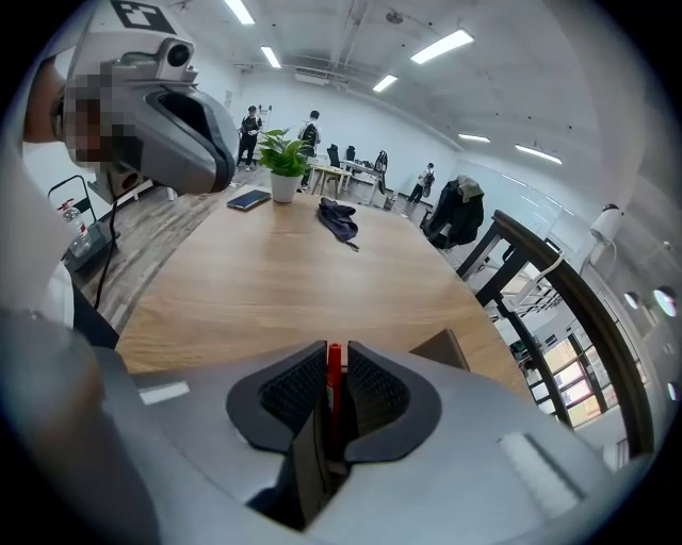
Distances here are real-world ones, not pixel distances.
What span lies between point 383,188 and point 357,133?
8.464 feet

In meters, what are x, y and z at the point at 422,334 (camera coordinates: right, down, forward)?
(0.146, 0.120, 0.253)

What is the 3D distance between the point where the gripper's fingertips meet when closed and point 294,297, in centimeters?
15.3

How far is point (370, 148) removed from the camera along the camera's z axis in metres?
4.205

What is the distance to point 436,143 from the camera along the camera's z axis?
12.686ft

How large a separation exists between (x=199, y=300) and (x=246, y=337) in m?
0.095

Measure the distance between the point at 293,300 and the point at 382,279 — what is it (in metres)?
0.193

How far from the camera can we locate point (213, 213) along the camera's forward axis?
0.349 m

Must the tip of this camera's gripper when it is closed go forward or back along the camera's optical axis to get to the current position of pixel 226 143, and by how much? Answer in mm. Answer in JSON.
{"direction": "back", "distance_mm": 39}

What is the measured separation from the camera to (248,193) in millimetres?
476

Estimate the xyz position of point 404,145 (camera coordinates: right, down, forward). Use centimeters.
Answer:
(200.1, -377.1, 406.6)

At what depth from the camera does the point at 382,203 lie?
370.8 centimetres

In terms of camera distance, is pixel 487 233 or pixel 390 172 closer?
pixel 487 233

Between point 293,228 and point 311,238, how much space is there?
60 mm

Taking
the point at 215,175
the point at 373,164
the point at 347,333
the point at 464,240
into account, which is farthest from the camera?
the point at 373,164

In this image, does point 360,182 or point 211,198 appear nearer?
point 211,198

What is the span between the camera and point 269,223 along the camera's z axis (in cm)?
38.3

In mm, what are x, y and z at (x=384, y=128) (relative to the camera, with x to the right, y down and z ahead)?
(1327, -4151, 3817)

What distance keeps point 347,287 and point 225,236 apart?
281 mm

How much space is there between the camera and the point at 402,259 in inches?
16.96

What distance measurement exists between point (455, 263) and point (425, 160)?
398.6 cm

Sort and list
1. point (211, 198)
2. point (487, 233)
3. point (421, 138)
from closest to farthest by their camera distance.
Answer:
point (487, 233) → point (211, 198) → point (421, 138)

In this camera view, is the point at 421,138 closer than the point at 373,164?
No

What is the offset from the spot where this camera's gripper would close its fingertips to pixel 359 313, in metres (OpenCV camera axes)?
(0.040, 0.024, 0.150)

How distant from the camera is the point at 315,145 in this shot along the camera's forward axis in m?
2.565

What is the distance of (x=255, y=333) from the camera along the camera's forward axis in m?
0.184

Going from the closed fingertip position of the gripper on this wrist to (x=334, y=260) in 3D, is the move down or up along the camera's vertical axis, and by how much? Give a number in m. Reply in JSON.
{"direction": "up", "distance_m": 0.067}
